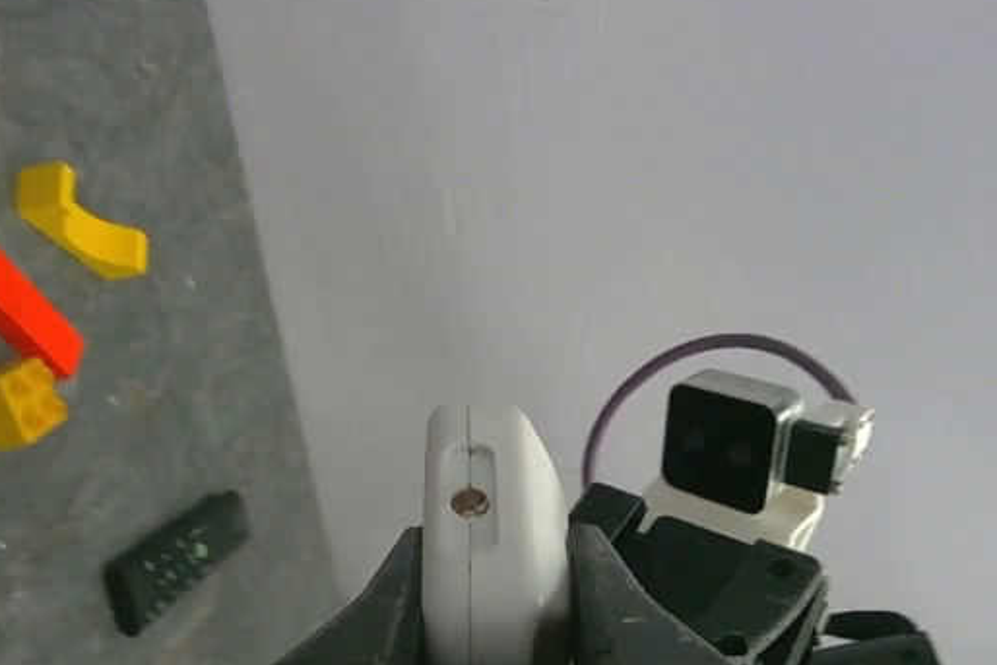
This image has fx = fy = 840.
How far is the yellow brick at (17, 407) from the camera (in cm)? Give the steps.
Physical size ≈ 3.4 cm
Edges: (1, 370), (33, 441)
Apparent size = sqrt((33 - 1)^2 + (441 - 370)^2) = 78 px
Distance = focal length * physical size / apparent size = 840 * 3.4 / 78 = 36.6 cm
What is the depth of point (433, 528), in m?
0.11
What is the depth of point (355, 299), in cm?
76.7
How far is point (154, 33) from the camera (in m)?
0.59
